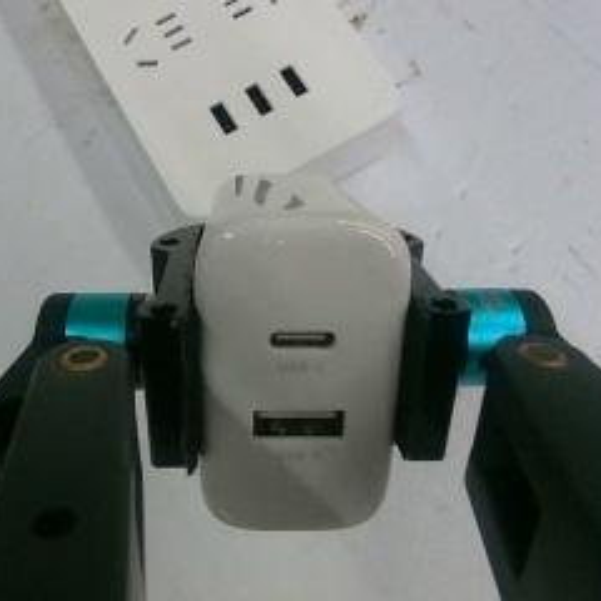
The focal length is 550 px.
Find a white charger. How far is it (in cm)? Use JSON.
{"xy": [301, 269], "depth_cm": 8.4}
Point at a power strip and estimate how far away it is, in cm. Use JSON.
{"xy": [251, 83], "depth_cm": 19.0}
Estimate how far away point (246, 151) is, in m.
0.184
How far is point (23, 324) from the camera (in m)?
0.206
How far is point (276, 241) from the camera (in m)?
0.082
